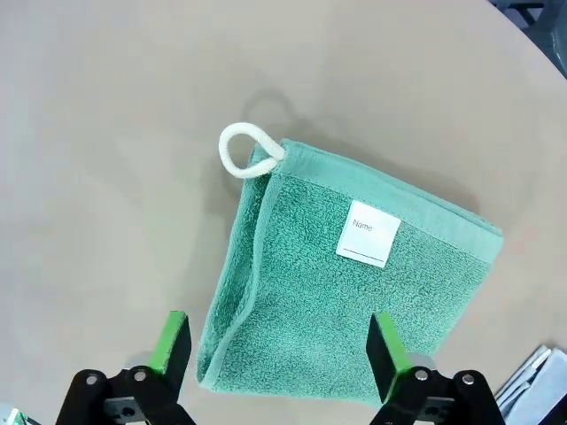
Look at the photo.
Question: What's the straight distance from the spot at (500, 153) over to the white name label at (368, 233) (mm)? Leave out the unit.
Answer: 115

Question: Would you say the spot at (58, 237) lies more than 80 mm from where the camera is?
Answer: Yes

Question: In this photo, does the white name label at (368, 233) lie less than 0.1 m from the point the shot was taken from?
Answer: No

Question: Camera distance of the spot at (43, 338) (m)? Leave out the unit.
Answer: 0.227

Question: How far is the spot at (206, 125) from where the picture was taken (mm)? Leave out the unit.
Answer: 169

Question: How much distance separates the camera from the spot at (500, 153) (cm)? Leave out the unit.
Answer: 18.2

